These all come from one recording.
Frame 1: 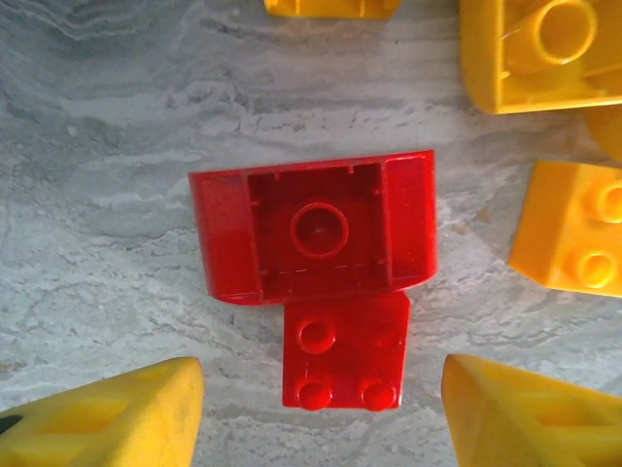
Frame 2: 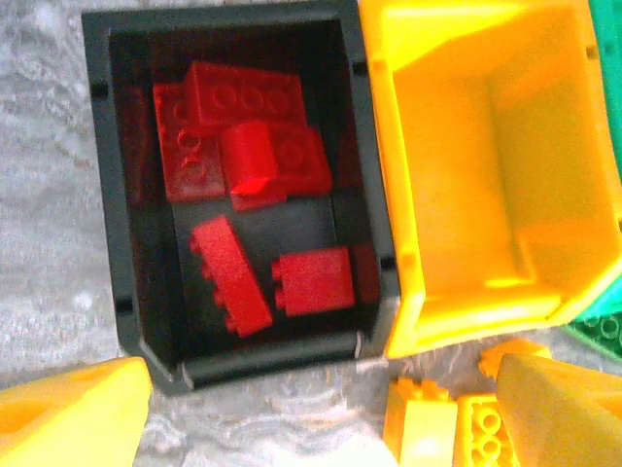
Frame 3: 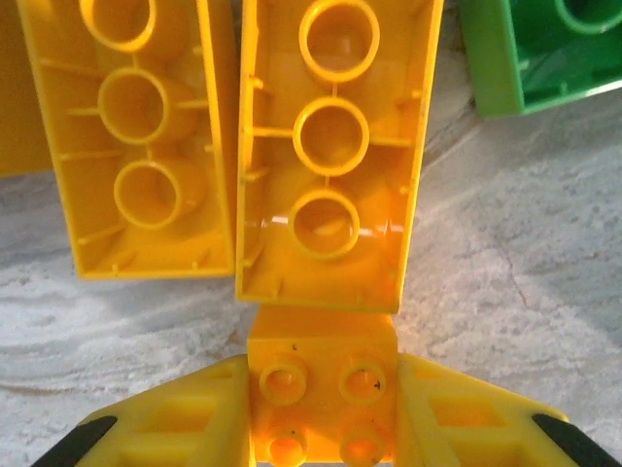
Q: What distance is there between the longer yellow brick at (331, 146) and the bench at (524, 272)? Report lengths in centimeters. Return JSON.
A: {"value_cm": 5.9}
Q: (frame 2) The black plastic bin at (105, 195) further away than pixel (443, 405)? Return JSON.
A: {"value": false}
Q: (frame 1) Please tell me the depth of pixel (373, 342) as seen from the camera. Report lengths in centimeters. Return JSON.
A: {"value_cm": 9.6}
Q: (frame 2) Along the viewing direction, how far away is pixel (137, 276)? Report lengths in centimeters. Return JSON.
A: {"value_cm": 16.0}
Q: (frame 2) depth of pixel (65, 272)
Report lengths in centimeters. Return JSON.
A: {"value_cm": 22.4}
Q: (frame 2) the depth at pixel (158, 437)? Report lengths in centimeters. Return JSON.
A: {"value_cm": 22.7}
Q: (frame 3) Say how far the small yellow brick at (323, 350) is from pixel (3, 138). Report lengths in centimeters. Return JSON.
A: {"value_cm": 7.6}
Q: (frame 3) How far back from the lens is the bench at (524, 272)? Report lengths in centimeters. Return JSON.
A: {"value_cm": 9.3}
